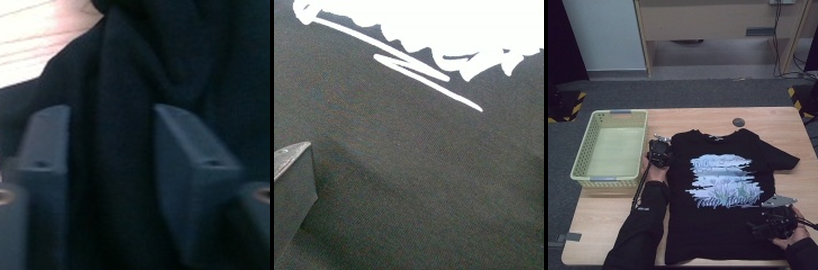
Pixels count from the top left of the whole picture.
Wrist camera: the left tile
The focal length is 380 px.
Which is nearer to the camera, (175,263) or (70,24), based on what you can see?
(175,263)

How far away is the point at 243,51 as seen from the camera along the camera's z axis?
106 mm

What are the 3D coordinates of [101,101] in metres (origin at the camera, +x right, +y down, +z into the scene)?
(-0.009, -0.009, 0.097)

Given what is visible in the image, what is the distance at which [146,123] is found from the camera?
0.10 m

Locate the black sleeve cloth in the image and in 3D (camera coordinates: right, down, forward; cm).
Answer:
(127, 64), at (-0.2, -1.9, 10.2)

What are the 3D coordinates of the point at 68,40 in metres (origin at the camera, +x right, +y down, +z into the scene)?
(-0.024, -0.034, 0.131)

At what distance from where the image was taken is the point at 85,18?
0.14 metres

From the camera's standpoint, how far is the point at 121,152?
94mm

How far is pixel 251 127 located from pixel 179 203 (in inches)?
1.33

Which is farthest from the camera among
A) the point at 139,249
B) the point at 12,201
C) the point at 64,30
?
the point at 64,30

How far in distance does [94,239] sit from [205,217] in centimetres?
2.7

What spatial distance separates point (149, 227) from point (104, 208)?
1.1 cm

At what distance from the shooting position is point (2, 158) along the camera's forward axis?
4.13 inches

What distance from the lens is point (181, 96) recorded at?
10.2 centimetres

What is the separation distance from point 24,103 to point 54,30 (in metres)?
0.04

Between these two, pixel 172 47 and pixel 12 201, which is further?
pixel 172 47

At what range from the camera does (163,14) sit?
0.10m

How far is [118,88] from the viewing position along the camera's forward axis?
0.10 m
